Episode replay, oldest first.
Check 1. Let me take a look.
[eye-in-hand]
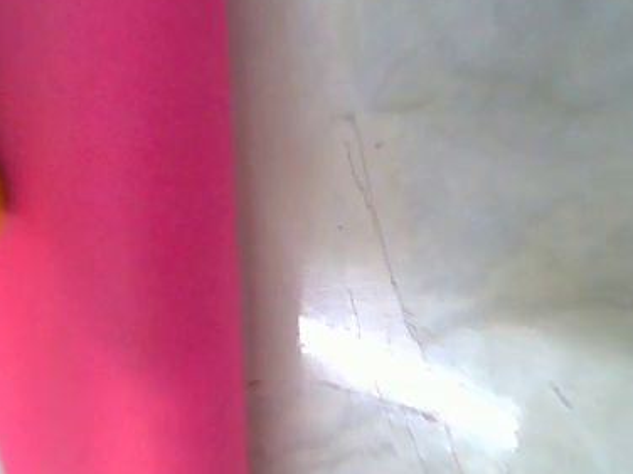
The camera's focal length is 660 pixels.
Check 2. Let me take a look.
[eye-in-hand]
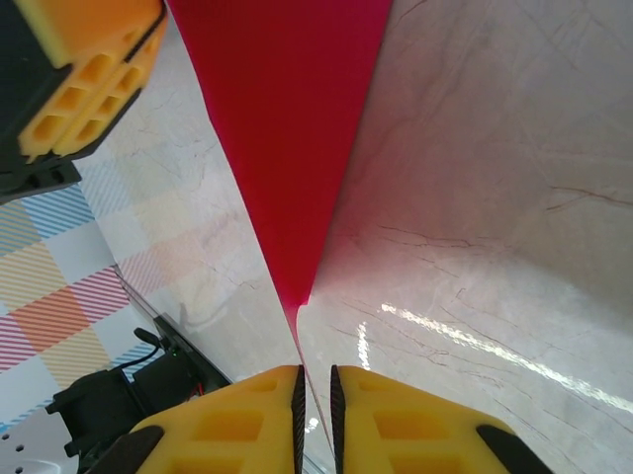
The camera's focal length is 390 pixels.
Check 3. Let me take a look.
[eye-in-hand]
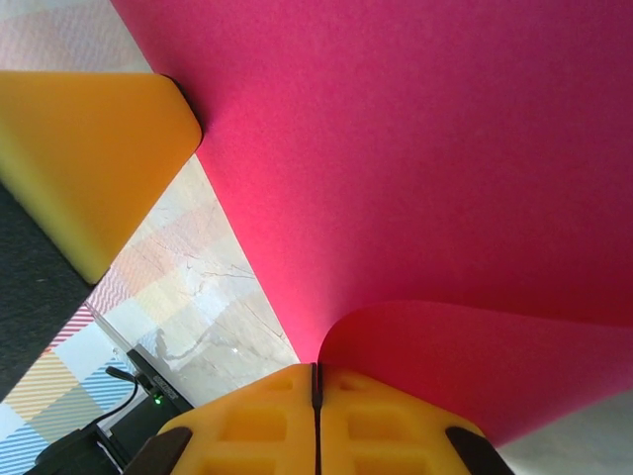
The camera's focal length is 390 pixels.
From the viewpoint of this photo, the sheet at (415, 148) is 5.3 cm away.
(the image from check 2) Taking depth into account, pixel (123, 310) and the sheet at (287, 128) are 69.4 cm apart.
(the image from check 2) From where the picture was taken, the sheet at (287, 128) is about 13.5 cm away.
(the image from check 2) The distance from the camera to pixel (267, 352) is 26.5 cm.
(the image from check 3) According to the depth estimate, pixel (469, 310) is 6.1 cm from the camera.
